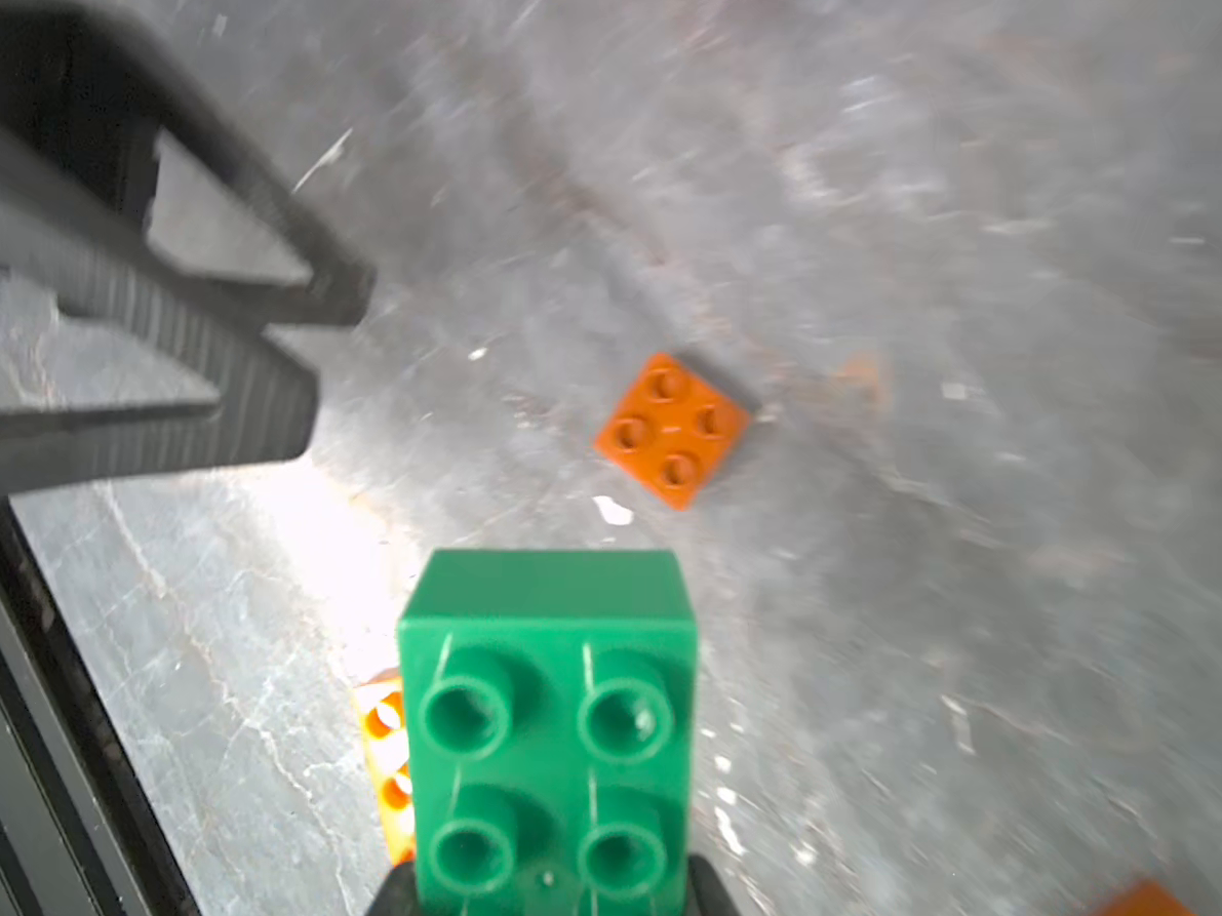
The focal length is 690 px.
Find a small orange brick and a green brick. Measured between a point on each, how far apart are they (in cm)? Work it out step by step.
Small orange brick: pixel (672, 429), depth ≈ 19.5 cm
Green brick: pixel (549, 642), depth ≈ 7.5 cm
Gap across the image ≈ 4.8 cm
Depth gap = 19.5 - 7.5 = 12.0 cm
Total distance = √(gap across the image² + depth gap²) = √(4.8² + 12.0²) = 12.9 cm
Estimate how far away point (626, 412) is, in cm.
19.8
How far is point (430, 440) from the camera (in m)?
0.226
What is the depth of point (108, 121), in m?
0.155
